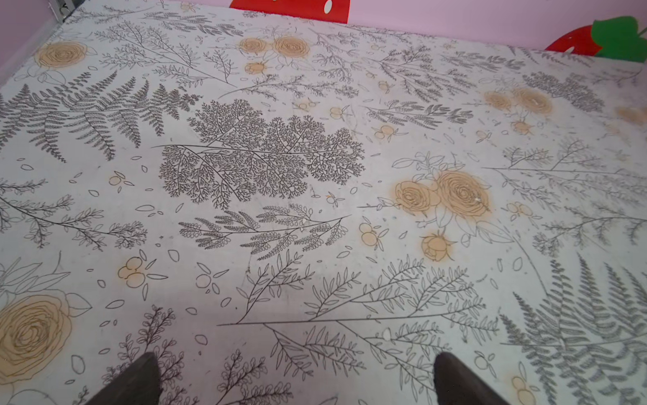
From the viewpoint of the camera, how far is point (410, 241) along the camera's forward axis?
194mm

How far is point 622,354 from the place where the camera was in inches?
6.96

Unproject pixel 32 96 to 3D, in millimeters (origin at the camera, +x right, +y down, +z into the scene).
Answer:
(-236, -80, 208)

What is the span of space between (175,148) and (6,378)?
148 mm

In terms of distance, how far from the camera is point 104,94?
0.730ft

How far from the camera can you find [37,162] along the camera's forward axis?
0.177m

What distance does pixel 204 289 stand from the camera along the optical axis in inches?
6.01

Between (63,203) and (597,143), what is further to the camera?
(597,143)

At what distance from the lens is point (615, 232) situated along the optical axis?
0.230m

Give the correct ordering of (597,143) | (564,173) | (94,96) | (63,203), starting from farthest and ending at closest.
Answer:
(597,143), (564,173), (94,96), (63,203)

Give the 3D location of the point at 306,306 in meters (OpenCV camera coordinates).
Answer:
(-0.010, 0.055, 0.158)

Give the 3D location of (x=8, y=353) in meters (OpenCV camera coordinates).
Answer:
(-0.151, 0.067, 0.120)

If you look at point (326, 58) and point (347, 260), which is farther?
point (326, 58)

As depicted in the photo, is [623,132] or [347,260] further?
[623,132]

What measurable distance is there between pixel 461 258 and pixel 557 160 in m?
0.153

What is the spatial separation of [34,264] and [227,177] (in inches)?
4.62

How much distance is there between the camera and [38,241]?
150 mm

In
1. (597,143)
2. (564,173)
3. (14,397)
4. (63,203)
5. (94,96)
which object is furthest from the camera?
(597,143)

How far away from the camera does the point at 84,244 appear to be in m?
0.154

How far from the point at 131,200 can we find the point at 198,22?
229 mm

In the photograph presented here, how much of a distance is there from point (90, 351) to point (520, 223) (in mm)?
279

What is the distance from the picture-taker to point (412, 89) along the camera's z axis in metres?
0.294

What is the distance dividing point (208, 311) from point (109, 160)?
0.130 meters
